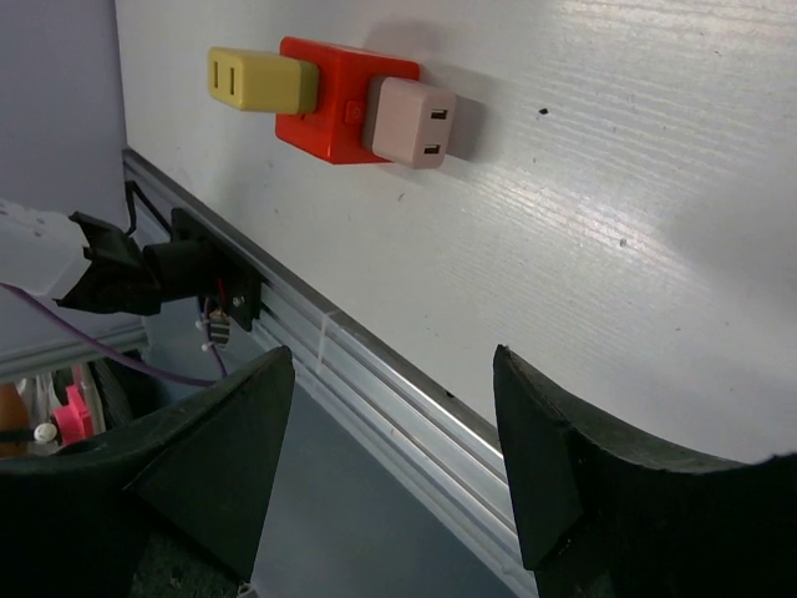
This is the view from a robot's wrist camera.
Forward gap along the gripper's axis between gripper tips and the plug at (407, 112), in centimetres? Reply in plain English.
The along-axis distance from the fingertips to the plug at (407, 112) works out to 14.8 centimetres.
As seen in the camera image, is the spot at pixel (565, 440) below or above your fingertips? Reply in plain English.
In the camera image, the spot at pixel (565, 440) is below the fingertips.
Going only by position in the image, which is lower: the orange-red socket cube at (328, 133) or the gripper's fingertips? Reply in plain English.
The gripper's fingertips are lower in the image.
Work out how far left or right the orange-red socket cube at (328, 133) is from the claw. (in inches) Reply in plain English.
For the fingers to line up with the orange-red socket cube at (328, 133), the hand should shift 1.6 inches to the left.
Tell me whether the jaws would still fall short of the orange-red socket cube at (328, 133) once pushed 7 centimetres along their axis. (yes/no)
Yes
